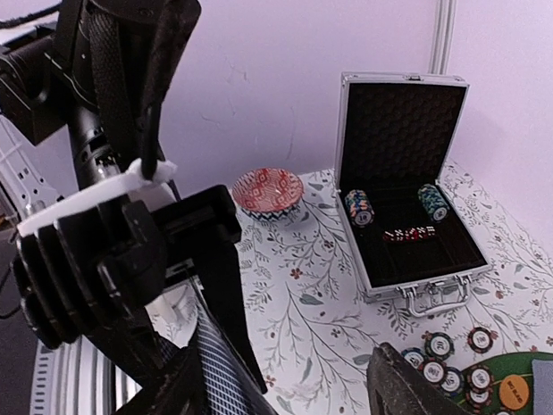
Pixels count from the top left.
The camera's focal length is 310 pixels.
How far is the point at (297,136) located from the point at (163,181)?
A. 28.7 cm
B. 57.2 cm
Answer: B.
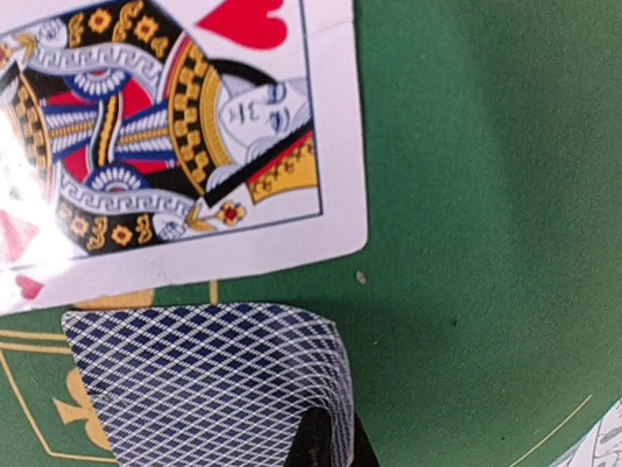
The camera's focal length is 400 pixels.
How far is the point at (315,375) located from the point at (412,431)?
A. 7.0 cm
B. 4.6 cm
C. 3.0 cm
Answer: B.
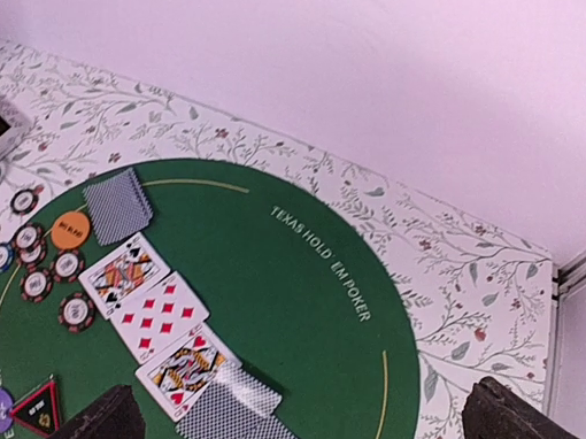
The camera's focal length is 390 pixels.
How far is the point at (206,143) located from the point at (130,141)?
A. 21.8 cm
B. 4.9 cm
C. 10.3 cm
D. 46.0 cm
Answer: C.
